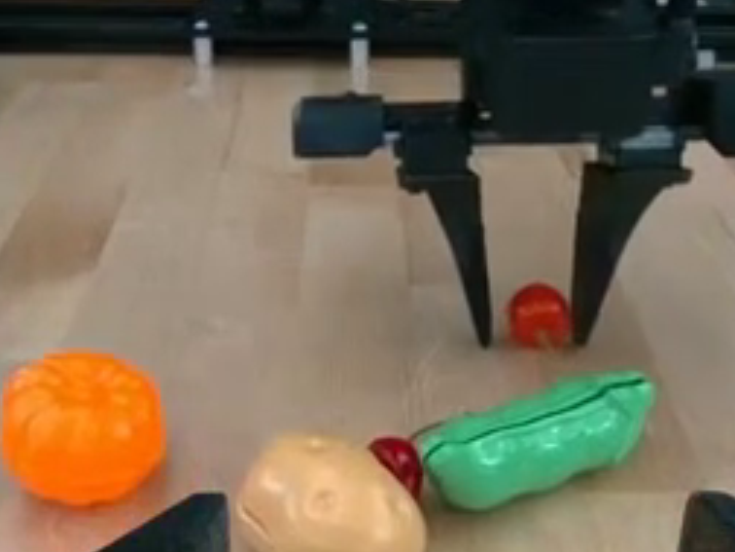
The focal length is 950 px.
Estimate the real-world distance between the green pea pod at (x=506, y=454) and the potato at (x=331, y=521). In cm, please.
6.3 cm
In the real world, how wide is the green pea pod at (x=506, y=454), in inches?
1.1 in
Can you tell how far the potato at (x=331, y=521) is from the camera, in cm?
26.1 cm
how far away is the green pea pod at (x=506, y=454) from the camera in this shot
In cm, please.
29.1 cm
